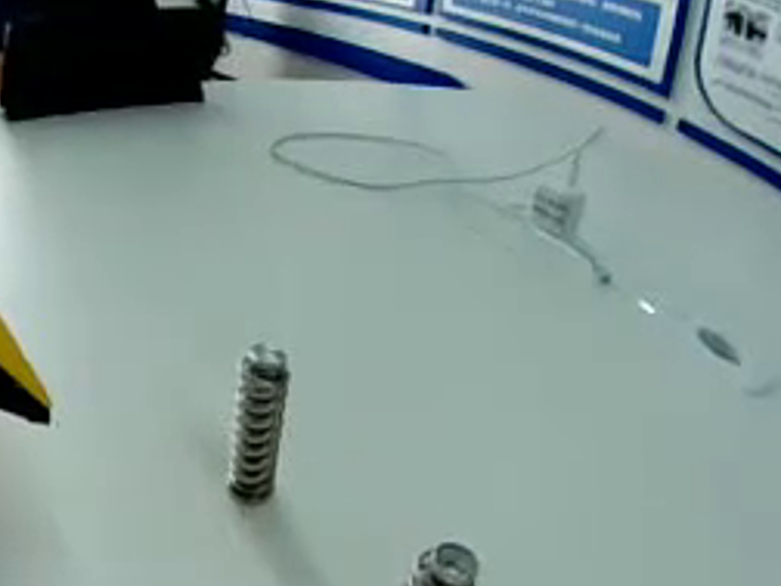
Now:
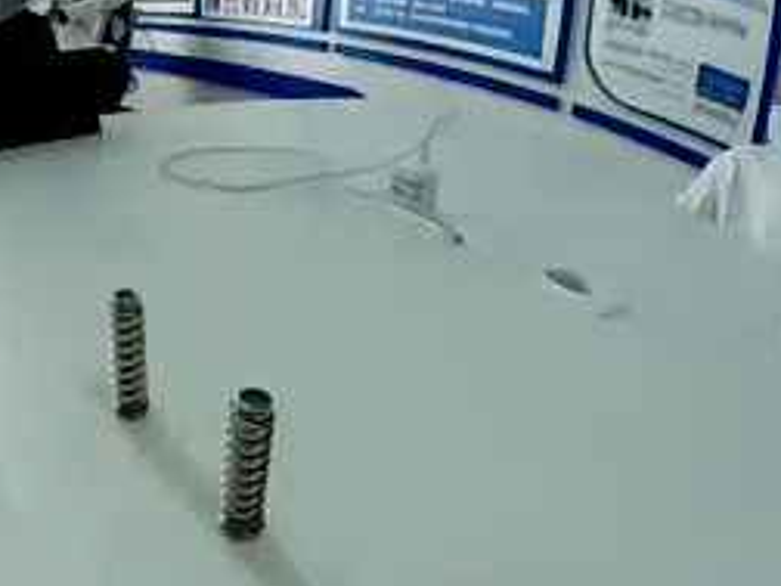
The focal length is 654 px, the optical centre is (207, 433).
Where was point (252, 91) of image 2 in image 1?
[350, 68]
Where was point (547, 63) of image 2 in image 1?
[655, 73]
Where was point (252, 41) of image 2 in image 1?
[351, 17]
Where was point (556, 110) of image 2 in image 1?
[661, 123]
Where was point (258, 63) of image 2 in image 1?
[357, 39]
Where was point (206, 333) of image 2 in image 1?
[339, 379]
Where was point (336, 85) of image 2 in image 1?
[437, 71]
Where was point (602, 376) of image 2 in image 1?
[761, 476]
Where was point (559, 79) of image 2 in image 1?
[666, 91]
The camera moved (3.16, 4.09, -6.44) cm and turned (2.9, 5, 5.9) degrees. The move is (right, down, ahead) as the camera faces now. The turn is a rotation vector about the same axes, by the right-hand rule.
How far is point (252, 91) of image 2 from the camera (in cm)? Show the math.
In image 1: (350, 68)
Lens distortion: too large to triangulate
Depth by eye: about 323.0 cm
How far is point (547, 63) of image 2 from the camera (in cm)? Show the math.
In image 1: (655, 73)
Lens distortion: too large to triangulate
Depth by eye: about 180.5 cm
